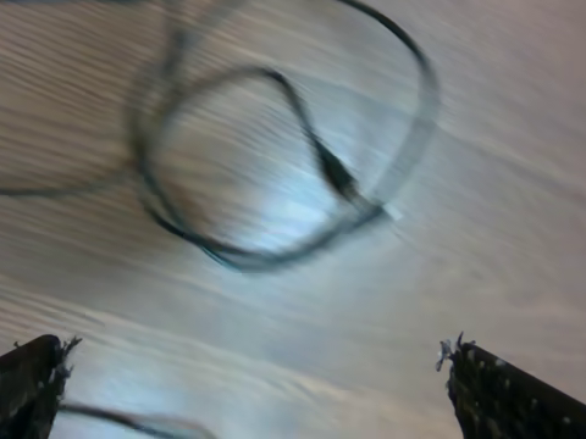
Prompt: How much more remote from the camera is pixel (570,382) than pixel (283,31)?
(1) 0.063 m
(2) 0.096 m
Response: (2) 0.096 m

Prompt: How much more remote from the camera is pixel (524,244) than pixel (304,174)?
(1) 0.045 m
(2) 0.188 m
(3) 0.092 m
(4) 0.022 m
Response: (1) 0.045 m

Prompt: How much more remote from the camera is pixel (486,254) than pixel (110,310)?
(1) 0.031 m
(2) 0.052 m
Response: (2) 0.052 m

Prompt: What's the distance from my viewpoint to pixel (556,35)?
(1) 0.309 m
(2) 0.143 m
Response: (1) 0.309 m

